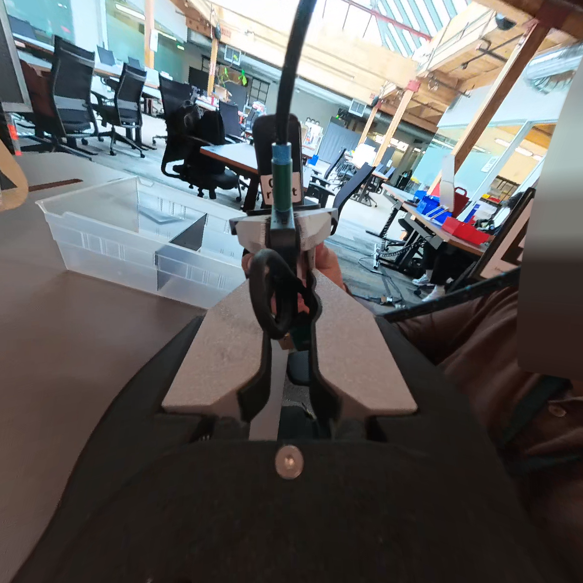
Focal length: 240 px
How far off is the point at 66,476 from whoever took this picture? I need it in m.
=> Looks like 0.193 meters.
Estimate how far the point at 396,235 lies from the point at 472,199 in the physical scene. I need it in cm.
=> Straight line: 215.2 centimeters.
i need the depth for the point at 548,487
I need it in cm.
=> Estimated at 21.9 centimeters.
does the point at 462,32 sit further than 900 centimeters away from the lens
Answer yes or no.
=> no
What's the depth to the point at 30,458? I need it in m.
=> About 0.195 meters from the camera.
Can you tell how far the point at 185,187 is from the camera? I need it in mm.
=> Roughly 2993 millimeters from the viewpoint.
